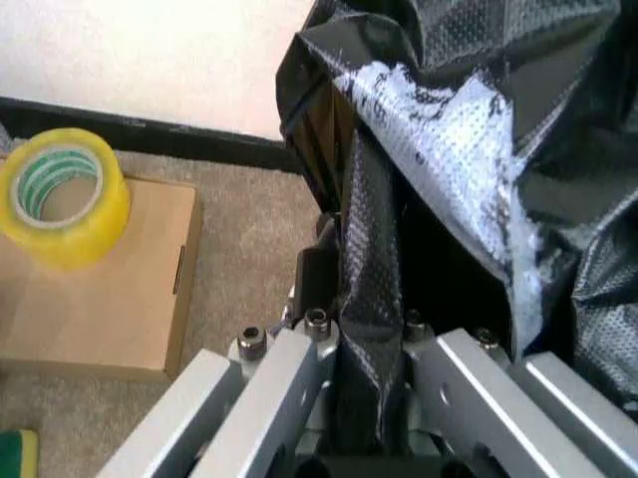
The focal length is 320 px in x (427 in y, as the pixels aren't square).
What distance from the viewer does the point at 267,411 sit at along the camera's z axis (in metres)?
0.064

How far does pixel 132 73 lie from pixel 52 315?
9.38 inches

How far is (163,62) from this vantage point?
0.405m

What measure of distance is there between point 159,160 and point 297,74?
17.93 inches

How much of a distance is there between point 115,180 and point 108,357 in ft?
0.490

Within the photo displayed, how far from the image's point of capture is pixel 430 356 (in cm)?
8.2

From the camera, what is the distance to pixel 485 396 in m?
0.065

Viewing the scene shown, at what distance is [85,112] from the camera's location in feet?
1.487

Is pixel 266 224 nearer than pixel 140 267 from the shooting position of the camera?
No

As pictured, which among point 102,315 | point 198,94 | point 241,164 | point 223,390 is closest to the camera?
point 223,390

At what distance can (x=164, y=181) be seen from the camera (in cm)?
42.7

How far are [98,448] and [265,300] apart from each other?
0.742ft

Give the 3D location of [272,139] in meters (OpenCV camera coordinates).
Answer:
(-0.069, -0.117, 0.500)

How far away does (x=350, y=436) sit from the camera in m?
0.085

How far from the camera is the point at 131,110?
45.6 cm

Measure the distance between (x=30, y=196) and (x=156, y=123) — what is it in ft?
0.545

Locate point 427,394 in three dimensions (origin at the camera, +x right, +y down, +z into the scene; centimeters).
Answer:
(2.9, 3.1, 8.5)

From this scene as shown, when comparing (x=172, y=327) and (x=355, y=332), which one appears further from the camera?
(x=172, y=327)

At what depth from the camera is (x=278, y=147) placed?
0.504 meters

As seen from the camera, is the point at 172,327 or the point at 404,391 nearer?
the point at 404,391

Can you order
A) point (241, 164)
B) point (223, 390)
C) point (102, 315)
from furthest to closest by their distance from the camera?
1. point (241, 164)
2. point (102, 315)
3. point (223, 390)

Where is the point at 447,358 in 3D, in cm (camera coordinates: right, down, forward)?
(3.1, 2.1, 7.6)
